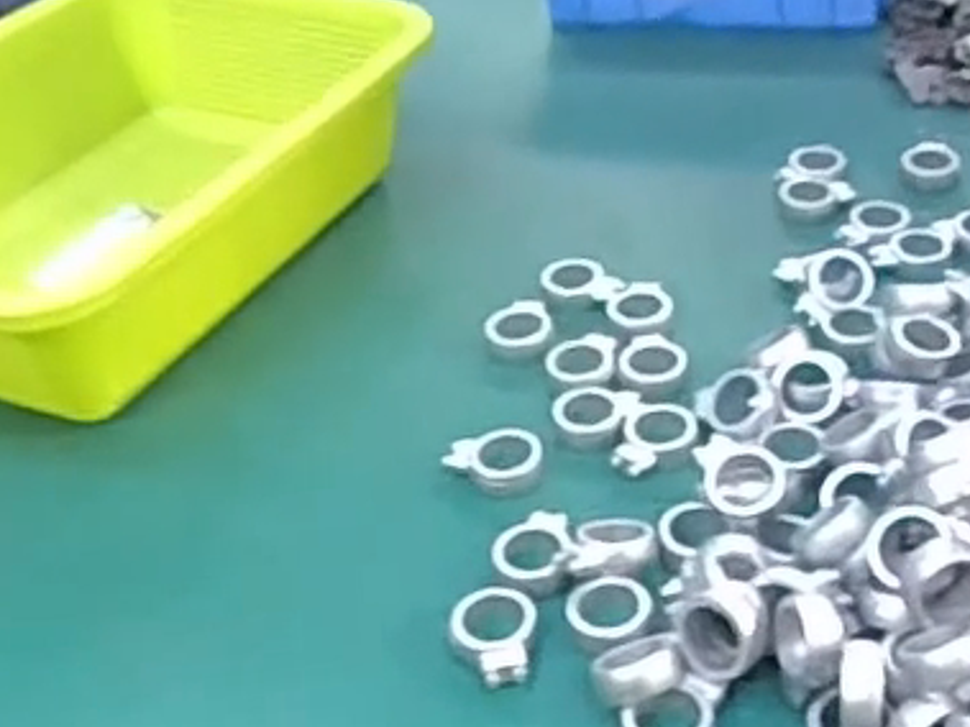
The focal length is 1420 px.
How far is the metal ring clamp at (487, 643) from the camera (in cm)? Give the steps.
Edges: (493, 585), (493, 689)
Actual size ~ 3.2 cm
Size in the image = 689 - 585 = 104 px
Depth = focal length * actual size / size in the image = 1420 * 3.2 / 104 = 43.7 cm
